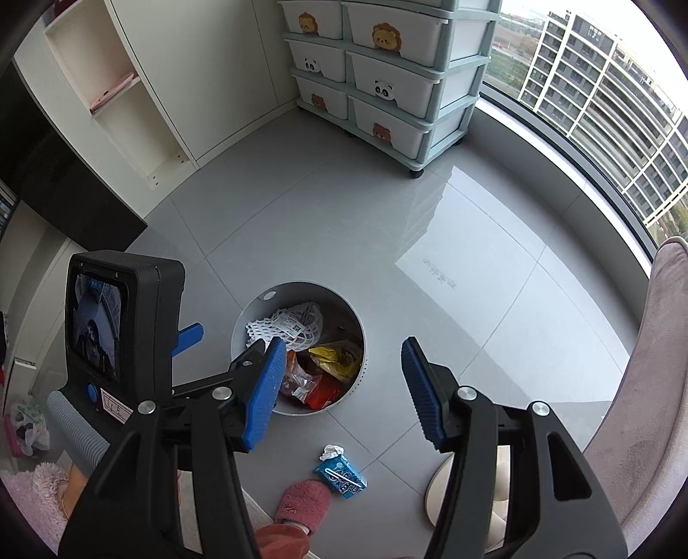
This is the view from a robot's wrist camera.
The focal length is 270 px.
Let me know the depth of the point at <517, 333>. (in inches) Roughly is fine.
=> I'd estimate 25 inches.
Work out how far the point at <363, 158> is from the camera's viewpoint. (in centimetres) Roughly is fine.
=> Looks like 89 centimetres.
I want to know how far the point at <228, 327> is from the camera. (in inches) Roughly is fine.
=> I'd say 28 inches.
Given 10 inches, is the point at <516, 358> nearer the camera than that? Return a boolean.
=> false
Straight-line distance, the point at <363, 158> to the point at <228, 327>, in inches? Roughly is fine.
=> I get 29 inches.
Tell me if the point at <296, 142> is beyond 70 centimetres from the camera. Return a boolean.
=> true
